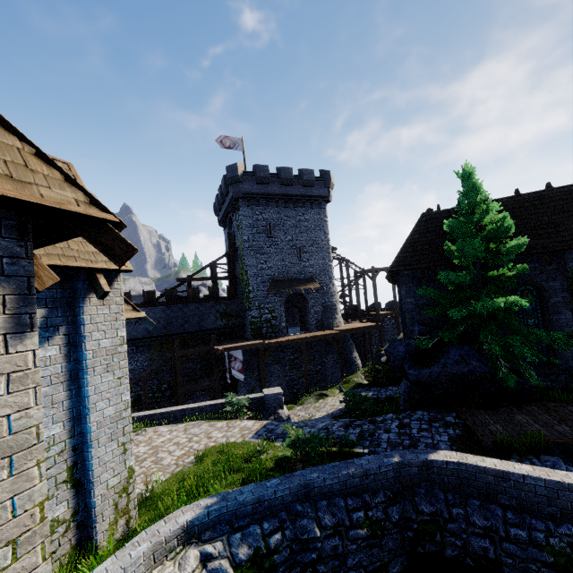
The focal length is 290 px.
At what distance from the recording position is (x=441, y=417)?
10531 millimetres

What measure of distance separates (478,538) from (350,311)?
31.3 m

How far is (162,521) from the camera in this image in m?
5.79

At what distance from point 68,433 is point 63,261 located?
3.42m

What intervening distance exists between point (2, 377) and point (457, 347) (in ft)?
42.5

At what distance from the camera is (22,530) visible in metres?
2.68

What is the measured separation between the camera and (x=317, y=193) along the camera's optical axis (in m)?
30.9

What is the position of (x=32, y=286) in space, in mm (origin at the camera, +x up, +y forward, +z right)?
(-5, 2982, -2642)

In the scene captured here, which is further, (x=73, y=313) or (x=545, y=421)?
(x=545, y=421)

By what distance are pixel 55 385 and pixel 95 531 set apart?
309 cm

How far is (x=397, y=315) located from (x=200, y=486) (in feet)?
110

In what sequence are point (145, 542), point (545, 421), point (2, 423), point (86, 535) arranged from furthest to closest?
1. point (545, 421)
2. point (86, 535)
3. point (145, 542)
4. point (2, 423)

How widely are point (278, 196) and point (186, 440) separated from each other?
79.1 ft

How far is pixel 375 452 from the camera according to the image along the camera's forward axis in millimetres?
8555

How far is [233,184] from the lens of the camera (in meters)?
28.0

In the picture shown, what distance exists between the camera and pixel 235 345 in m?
24.5

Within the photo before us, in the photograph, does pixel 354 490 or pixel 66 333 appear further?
pixel 354 490

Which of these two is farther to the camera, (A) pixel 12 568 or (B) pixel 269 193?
(B) pixel 269 193

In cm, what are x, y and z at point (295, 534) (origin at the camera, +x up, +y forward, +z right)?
(-535, 619, 20)

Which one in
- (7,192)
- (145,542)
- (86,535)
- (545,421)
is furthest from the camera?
(545,421)

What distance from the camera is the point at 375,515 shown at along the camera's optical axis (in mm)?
6551

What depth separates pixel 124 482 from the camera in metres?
6.44

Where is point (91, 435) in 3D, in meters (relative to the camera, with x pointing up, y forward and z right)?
(-3.08, 5.92, -4.03)
